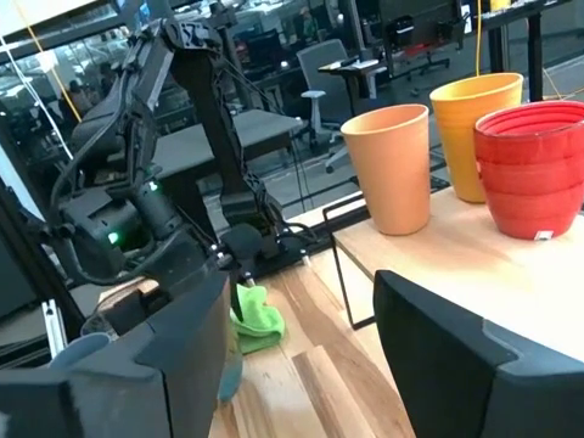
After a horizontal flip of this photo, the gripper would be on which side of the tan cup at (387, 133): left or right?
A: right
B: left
A
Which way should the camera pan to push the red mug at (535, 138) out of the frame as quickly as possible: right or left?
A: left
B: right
A
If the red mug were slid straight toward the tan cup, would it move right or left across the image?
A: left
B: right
A
